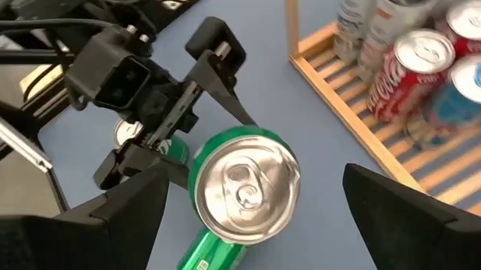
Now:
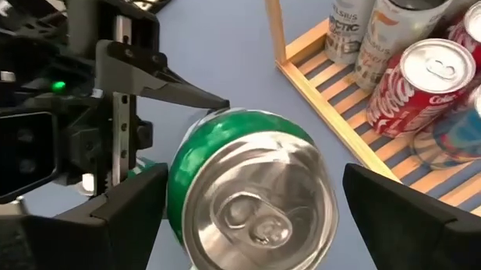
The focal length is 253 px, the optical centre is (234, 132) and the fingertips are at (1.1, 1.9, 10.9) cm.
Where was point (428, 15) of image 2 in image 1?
[418, 10]
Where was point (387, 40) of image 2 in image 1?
[384, 32]
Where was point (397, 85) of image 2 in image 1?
[392, 68]
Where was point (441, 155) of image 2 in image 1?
[429, 133]
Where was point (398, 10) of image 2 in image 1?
[394, 6]
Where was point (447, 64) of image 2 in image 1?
[432, 51]
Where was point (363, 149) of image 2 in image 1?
[364, 131]
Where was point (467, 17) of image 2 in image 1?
[450, 14]
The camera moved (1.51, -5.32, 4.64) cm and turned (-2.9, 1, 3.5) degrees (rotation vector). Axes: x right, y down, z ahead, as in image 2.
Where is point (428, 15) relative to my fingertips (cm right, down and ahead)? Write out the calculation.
Same point in image 1: (418, 10)
Lens distortion: small
With the camera's turn undone = (418, 10) rotated by (2.9, -1, -3.5) degrees = (408, -16)
Parallax in y = -16 − 15 = -31 px
Pixels from centre = -16 − 132 = -148 px
Depth = (focal length × move down − pixels from centre × move ahead) ÷ parallax = (253 × (-5.32) − (-148) × 4.64) ÷ (-31) = (-1345.96 − (-686.72)) ÷ (-31) = -659.24 ÷ (-31) = 21.3 cm
Right of the camera ≈ 16.6 cm
Down from the camera ≈ -10.0 cm
Offset = (right, down, depth) − fingertips = (16.6, -10.0, 21.3) − (1.1, 1.9, 10.9) = (15.5, -11.9, 10.4) cm
Would the fingertips close on that exact spot? no
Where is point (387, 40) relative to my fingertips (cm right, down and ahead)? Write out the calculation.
Same point in image 1: (384, 32)
Lens distortion: small
With the camera's turn undone = (384, 32) rotated by (2.9, -1, -3.5) degrees = (375, 9)
Parallax in y = 9 − 40 = -31 px
Pixels from centre = 9 − 132 = -123 px
Depth = (focal length × move down − pixels from centre × move ahead) ÷ parallax = (253 × (-5.32) − (-123) × 4.64) ÷ (-31) = (-1345.96 − (-570.72)) ÷ (-31) = -775.24 ÷ (-31) = 25.0 cm
Right of the camera ≈ 15.3 cm
Down from the camera ≈ -9.2 cm
Offset = (right, down, depth) − fingertips = (15.3, -9.2, 25.0) − (1.1, 1.9, 10.9) = (14.2, -11.1, 14.1) cm
Would the fingertips close on that exact spot? no
